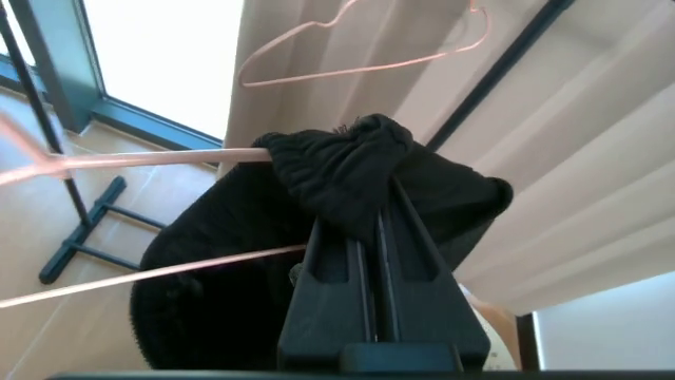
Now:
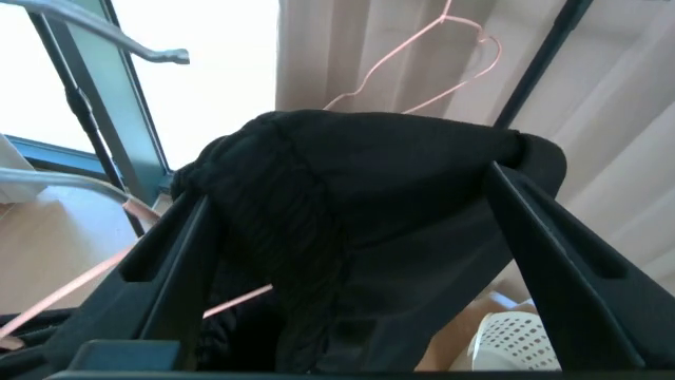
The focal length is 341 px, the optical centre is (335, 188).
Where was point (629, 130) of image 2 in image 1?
[580, 136]
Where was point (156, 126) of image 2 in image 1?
[94, 37]
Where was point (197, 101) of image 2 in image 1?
[148, 21]
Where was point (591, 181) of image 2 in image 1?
[535, 179]
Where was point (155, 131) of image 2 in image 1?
[92, 42]
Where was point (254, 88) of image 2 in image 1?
[217, 18]
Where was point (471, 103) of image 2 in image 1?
[444, 80]
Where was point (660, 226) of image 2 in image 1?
[581, 231]
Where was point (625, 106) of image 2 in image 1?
[583, 111]
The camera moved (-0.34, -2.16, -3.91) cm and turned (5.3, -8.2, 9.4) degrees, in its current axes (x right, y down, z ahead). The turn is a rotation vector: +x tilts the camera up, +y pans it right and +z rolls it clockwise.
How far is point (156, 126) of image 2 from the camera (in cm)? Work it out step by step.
In image 1: (94, 37)
Lens distortion: small
With the camera's turn undone = (94, 37) rotated by (-5.3, 8.2, -9.4) degrees = (150, 117)
Parallax in y = 117 - 126 = -9 px, too small to triangulate
Depth ≈ 128.3 cm
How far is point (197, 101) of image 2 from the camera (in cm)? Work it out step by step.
In image 1: (148, 21)
Lens distortion: small
With the camera's turn undone = (148, 21) rotated by (-5.3, 8.2, -9.4) degrees = (193, 93)
Parallax in y = 93 - 101 = -8 px, too small to triangulate
Depth ≈ 115.3 cm
